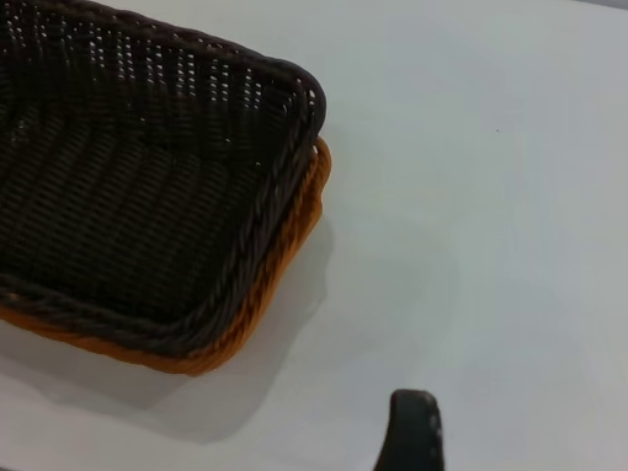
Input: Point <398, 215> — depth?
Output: 57.7 centimeters.
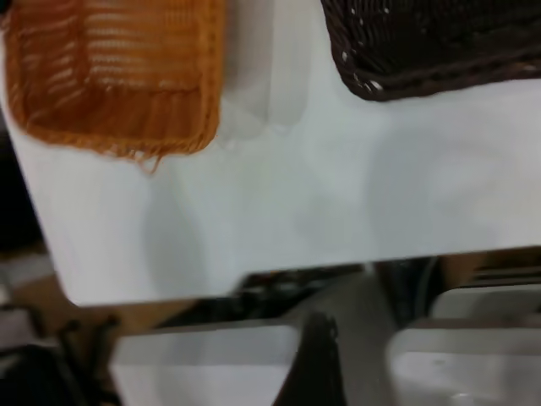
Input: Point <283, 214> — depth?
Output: 53.9 centimeters.
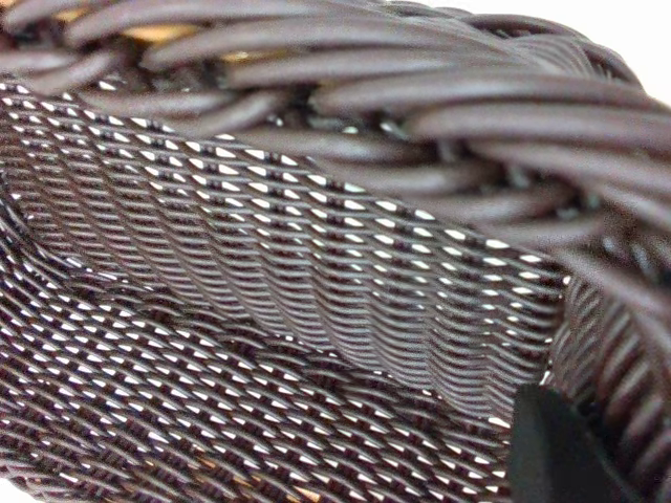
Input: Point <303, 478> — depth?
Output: 23.5 centimeters.
